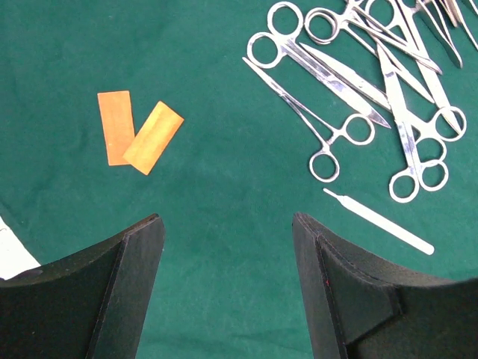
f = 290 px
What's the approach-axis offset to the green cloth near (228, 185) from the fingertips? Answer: ~0.079 metres.
